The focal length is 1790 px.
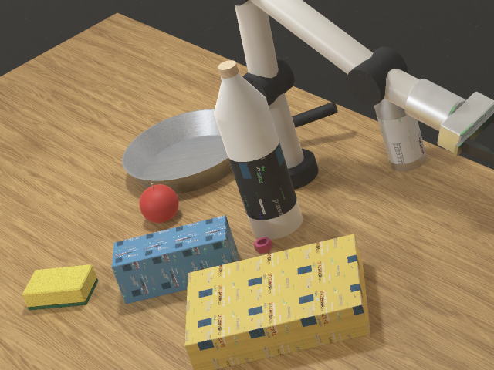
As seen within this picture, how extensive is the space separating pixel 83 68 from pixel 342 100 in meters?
1.168

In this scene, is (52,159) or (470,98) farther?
(52,159)

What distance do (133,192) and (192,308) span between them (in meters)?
0.524

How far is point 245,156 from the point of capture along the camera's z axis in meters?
2.880

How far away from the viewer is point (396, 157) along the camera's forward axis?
3.020 meters

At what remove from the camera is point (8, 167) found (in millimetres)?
3442

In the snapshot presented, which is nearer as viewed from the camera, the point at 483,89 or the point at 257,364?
the point at 257,364

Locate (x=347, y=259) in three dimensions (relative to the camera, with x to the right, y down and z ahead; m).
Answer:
(0.155, 0.115, 2.746)

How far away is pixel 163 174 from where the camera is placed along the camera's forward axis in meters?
3.242

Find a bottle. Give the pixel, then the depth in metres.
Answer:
(400,137), 2.995 metres

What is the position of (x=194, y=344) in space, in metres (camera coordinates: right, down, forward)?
(-0.079, 0.239, 2.668)

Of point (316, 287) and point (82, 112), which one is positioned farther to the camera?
point (82, 112)

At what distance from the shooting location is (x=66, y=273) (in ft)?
9.783

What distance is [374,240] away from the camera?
2876 mm

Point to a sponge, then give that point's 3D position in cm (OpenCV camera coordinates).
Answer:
(60,287), at (-30.8, 17.0, 294.8)

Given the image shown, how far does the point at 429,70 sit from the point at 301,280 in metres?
2.099

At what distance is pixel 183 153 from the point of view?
3.288 metres

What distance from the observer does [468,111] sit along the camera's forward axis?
2.724 metres

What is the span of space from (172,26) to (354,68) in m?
2.695
